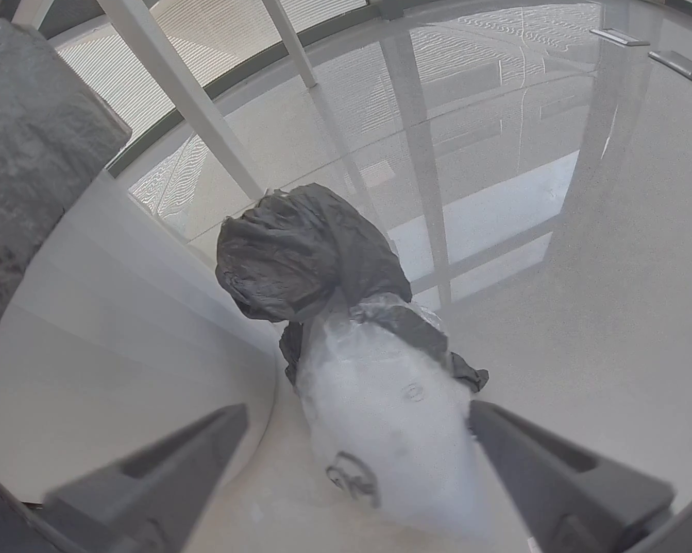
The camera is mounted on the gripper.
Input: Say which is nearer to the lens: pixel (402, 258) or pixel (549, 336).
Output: pixel (549, 336)
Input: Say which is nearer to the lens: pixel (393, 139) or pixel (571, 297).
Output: pixel (571, 297)
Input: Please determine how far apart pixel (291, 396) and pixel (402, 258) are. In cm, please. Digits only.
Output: 13.4
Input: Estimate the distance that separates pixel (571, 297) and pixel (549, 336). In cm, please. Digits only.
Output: 3.2
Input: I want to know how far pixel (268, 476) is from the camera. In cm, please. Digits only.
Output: 15.5
